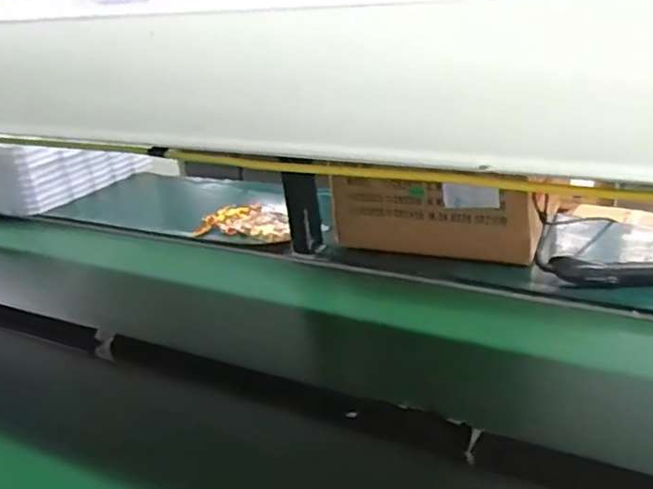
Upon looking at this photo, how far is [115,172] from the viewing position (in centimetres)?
175.4

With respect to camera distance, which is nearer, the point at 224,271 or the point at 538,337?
the point at 538,337

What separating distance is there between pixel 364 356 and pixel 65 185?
2.604 ft

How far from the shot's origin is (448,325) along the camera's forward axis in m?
1.09

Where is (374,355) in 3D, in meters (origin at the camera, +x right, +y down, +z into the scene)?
(0.105, 0.227, 1.327)

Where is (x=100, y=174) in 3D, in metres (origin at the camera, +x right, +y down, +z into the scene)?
(-0.548, -0.174, 1.698)

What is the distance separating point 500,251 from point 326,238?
314 mm

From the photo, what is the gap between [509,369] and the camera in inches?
50.85

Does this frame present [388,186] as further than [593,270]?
Yes

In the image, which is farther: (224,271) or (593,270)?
(224,271)

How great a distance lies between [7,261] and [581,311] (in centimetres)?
121.8

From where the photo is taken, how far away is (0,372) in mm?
985

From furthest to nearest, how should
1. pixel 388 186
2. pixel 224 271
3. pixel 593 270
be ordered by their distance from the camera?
pixel 224 271 → pixel 388 186 → pixel 593 270

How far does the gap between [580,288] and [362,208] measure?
0.38 meters

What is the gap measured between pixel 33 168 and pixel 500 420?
115.3cm

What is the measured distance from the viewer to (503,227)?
989mm

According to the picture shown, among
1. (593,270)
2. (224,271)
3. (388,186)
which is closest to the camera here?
(593,270)

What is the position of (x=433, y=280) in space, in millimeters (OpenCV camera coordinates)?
(185, 62, 1086)

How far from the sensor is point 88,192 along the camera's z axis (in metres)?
1.65

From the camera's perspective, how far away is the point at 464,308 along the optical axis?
107.7cm

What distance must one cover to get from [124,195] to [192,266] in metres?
0.56

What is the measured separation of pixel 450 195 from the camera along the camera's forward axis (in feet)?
3.33

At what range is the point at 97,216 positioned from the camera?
1765mm
